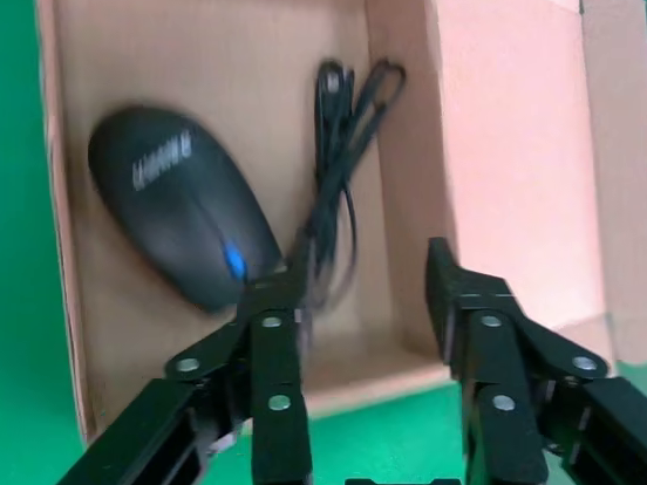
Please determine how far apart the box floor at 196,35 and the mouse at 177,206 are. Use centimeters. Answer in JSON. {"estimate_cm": 9.6}
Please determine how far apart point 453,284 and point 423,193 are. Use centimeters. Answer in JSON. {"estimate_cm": 16.9}
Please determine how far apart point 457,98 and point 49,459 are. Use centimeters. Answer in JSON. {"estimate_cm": 28.1}
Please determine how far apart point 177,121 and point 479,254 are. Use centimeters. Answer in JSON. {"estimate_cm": 18.7}
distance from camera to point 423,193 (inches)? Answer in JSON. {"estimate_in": 11.6}
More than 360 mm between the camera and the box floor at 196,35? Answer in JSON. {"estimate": false}
